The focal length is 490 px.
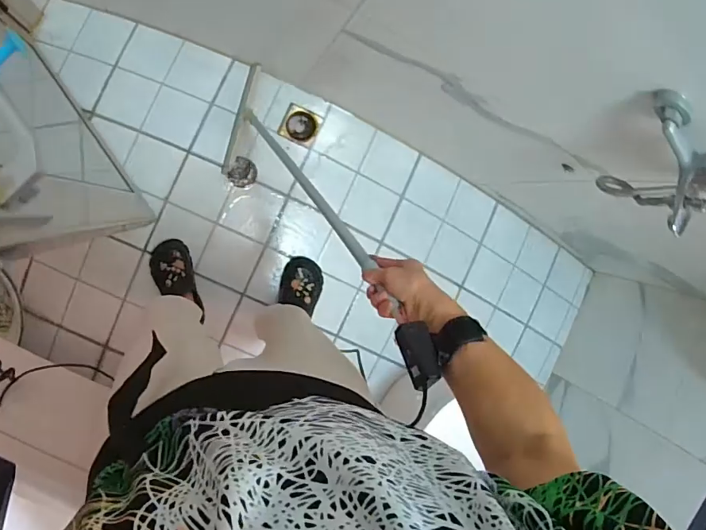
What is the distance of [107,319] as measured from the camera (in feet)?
3.974

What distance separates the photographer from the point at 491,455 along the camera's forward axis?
42.4cm

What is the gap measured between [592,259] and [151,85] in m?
1.423

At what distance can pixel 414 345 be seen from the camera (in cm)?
50.1

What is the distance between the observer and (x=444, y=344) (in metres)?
0.516

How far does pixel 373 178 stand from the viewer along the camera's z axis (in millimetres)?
1396

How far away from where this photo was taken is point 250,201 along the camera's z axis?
1315 mm

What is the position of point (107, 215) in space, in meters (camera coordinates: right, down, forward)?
(-0.642, -0.144, 1.183)

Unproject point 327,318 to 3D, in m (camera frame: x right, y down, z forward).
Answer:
(-0.072, 0.151, 1.387)

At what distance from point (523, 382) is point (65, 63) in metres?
1.339

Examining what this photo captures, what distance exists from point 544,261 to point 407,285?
114.4 cm

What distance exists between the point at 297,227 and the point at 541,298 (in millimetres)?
864

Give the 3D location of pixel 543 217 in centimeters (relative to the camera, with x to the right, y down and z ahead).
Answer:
(59.8, -15.4, 144.0)

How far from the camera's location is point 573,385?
1.519 metres

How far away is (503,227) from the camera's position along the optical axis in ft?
4.976

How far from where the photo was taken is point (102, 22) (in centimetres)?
112.5
